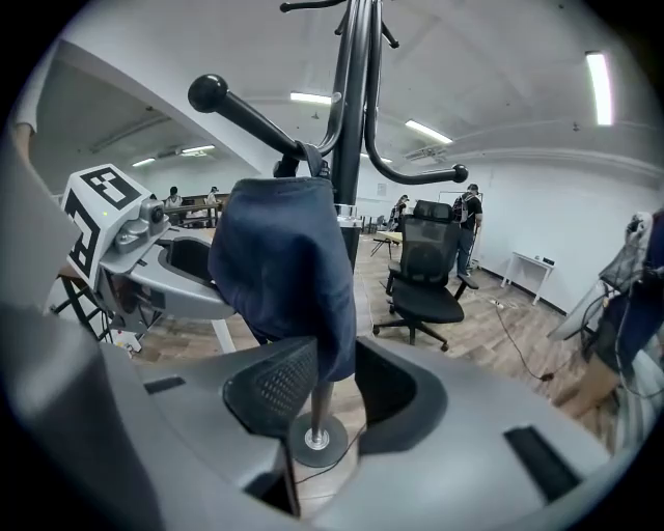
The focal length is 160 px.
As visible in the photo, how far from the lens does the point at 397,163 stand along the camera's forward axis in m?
4.953

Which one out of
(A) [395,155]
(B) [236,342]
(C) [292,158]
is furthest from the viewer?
(A) [395,155]

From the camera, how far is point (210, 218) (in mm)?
2734

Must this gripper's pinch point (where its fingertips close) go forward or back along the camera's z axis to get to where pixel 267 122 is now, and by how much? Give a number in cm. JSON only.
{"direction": "back", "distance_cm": 3.0}

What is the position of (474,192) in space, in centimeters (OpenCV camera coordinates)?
(252.5, -123.4, 212.7)

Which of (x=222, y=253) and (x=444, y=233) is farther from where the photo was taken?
(x=444, y=233)

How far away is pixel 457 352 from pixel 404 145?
557.4cm

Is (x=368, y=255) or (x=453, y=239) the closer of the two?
(x=453, y=239)

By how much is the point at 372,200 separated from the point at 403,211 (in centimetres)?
167.9

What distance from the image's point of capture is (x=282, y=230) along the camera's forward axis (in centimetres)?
8.2

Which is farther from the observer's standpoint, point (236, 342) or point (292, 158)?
point (236, 342)

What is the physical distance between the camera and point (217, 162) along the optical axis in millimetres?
4081

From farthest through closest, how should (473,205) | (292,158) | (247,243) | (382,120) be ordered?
(382,120) → (473,205) → (292,158) → (247,243)

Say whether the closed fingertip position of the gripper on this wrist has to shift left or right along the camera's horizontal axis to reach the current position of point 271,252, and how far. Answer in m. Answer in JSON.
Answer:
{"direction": "left", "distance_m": 0.029}

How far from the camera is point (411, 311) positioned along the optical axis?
35.97 inches

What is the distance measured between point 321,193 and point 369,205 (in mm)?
6036

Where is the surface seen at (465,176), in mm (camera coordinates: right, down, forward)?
(145, -93, 131)

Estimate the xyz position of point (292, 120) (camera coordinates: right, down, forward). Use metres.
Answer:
(-1.261, -4.097, 3.576)

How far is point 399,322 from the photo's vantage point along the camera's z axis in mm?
1302

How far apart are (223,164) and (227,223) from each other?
651.2 centimetres

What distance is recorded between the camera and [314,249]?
98 mm

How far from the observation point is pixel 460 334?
1260mm

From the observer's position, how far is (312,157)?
0.379 feet

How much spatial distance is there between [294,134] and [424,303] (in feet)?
20.145

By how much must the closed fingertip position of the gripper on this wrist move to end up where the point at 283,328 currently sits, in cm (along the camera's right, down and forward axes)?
(-3.2, -0.1, 0.3)

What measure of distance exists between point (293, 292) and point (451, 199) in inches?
183.93

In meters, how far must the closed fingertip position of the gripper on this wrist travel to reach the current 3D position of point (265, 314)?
0.044
